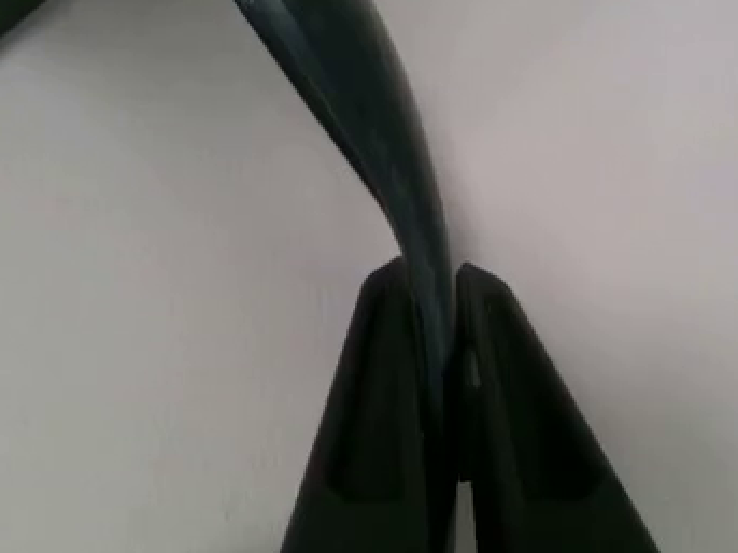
[request] how far apart pixel column 143, row 427 and pixel column 29, row 414
Use centimetres.
[reply] 1.9
[request] For this image, determine the depth of pixel column 29, row 414. Use centimetres.
[reply] 12.0
[request] What is the distance between the camera and pixel column 143, row 427 in centimetres?
[reply] 12.2
[request] Report the point-to-point distance between pixel column 166, row 539 and pixel column 97, row 547. Use centimetres.
[reply] 1.1
[request] Depth of pixel column 97, row 547 from the viewer in centimetres?
[reply] 11.4
[request] Find the distance between pixel column 186, row 468 and the camera. Use centimetres.
[reply] 12.0
[request] I'm wondering how far pixel column 186, row 468 is from pixel column 84, row 504. Use centimetres.
[reply] 1.7
[request] From where this photo was taken, how far away is pixel column 166, row 539 in centimetres?
[reply] 11.4
